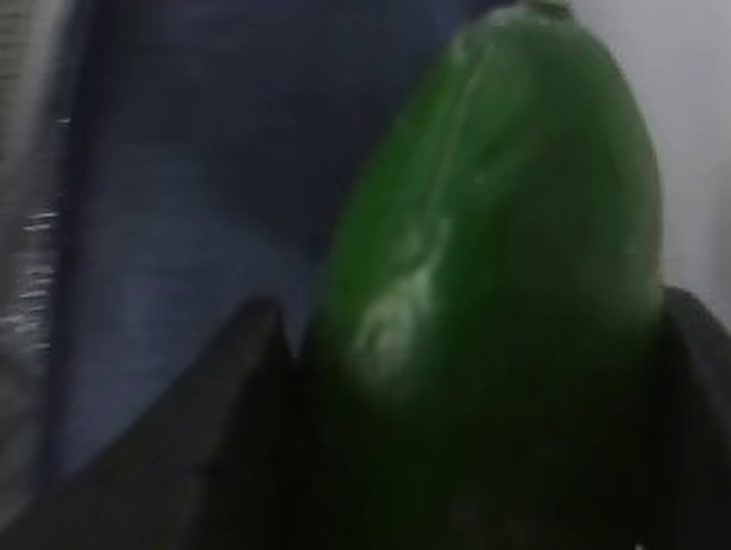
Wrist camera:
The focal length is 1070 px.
(1) Of pixel (662, 25) and pixel (376, 269), which one is farther from the camera?
Solution: Looking at pixel (376, 269) and pixel (662, 25), the one further back is pixel (662, 25).
(2) Are the camera and pixel (326, 393) separated by more than 9 inches?
Solution: No.
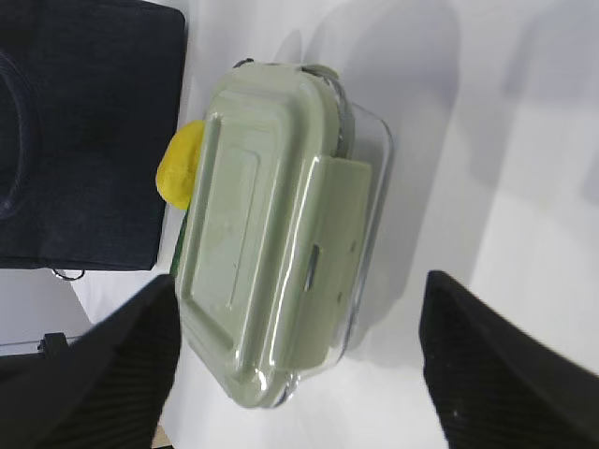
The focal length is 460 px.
(3) Of pixel (497, 150) and pixel (191, 236), which one is farther from the camera?
Solution: Looking at pixel (191, 236) and pixel (497, 150), the one further back is pixel (191, 236).
(4) Are the camera and pixel (245, 94) separated by more than 4 inches?
Solution: Yes.
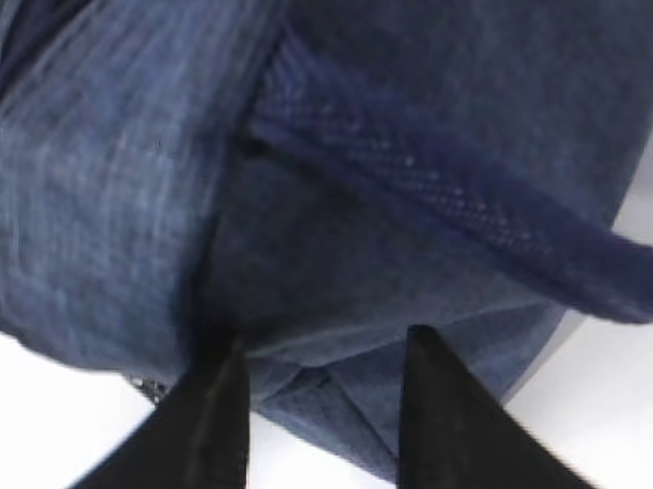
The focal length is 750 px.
(5) Of pixel (549, 410) and pixel (121, 431), which one is farther from the camera?
Solution: Looking at pixel (121, 431) and pixel (549, 410), the one further back is pixel (121, 431).
(6) Are the camera and pixel (84, 382) separated by more than 6 inches?
Solution: Yes.
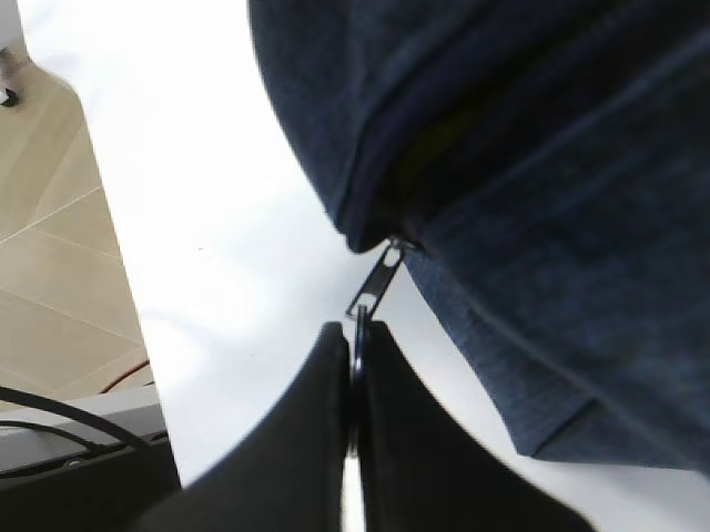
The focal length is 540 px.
(7) Of pixel (298, 327) and pixel (3, 289), which one is farther from the camera?
Solution: Looking at pixel (3, 289) and pixel (298, 327), the one further back is pixel (3, 289).
(8) Are the camera and pixel (46, 215) separated by more than 30 inches?
Solution: Yes.
